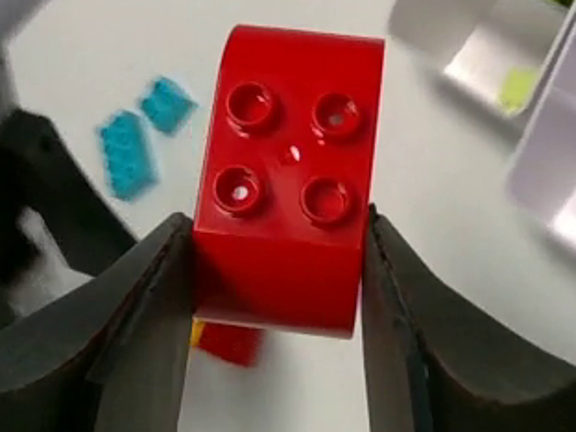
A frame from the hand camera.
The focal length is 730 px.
point 47,290 vs point 268,100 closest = point 268,100
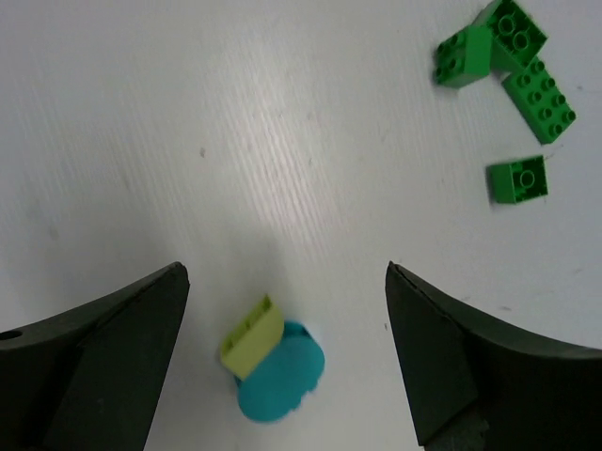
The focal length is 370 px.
point 362,48 vs point 412,282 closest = point 412,282
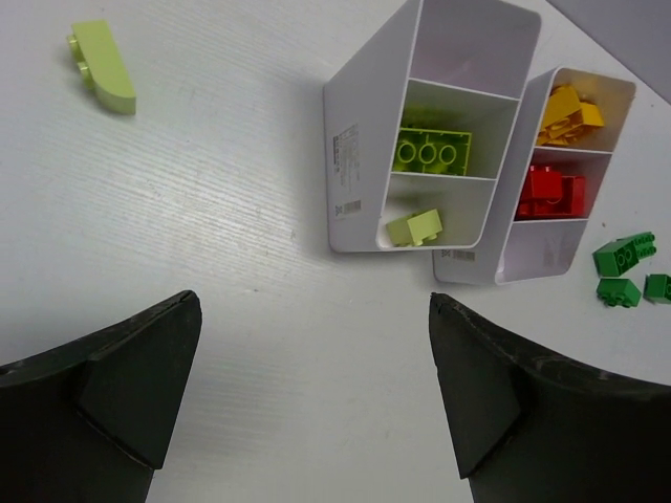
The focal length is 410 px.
point 117,56 vs point 567,430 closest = point 567,430
